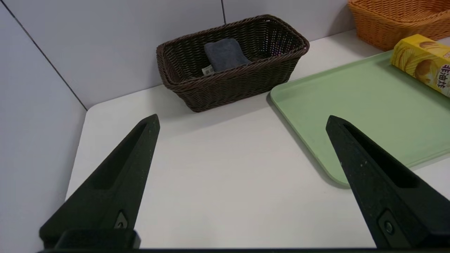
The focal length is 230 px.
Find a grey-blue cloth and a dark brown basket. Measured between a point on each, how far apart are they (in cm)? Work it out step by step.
Grey-blue cloth: at (225, 55), depth ≈ 51.5 cm
Dark brown basket: at (274, 46), depth ≈ 55.5 cm
Offset across the image ≈ 12.5 cm
Depth offset = 55.5 - 51.5 = 4.0 cm
Straight-line distance = √(offset across the image² + depth offset²) = √(12.5² + 4.0²) = 13.1 cm
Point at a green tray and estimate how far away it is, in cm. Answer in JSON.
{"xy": [363, 91], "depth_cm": 45.7}
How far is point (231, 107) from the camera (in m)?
0.498
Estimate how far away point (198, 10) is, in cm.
52.1
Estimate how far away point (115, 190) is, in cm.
7.4
